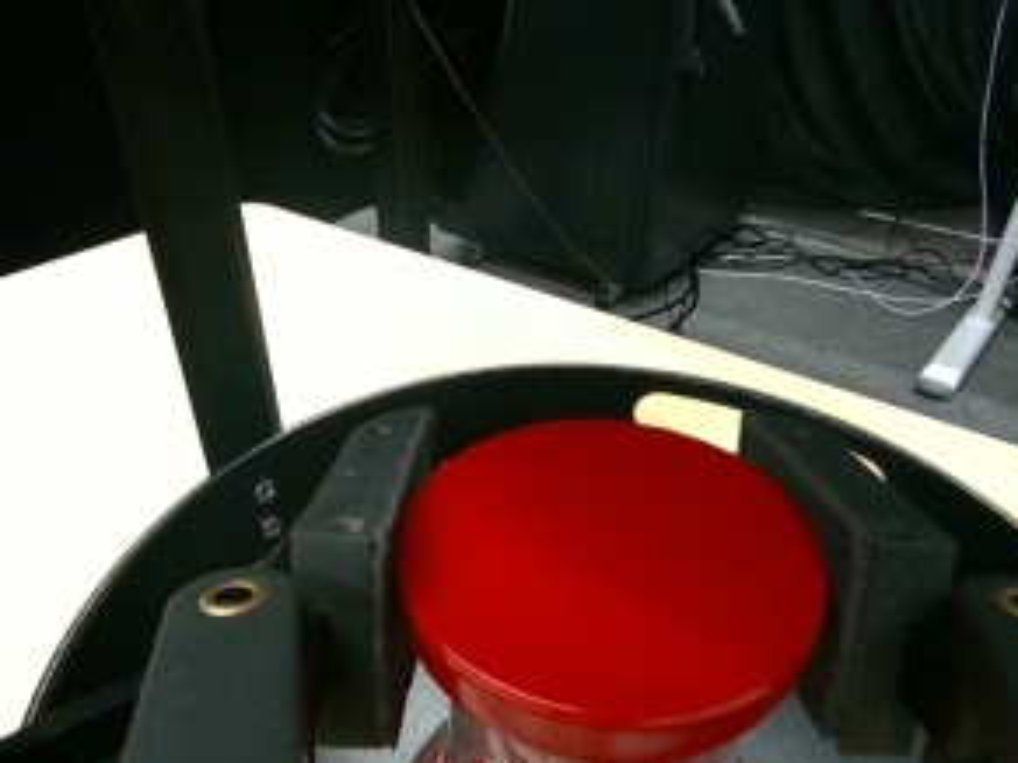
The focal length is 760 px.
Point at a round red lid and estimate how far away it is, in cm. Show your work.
Position in the image: (613, 575)
Opposite edges: (404, 591), (823, 591)
Size in pixels = 823 - 404 = 419 px
Physical size ≈ 4.0 cm
Distance from the camera = focal length · physical size / size in pixels = 760 · 4.0 / 419 = 7.3 cm
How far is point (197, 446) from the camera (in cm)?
30.4
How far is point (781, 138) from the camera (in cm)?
194.9
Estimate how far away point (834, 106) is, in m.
1.851
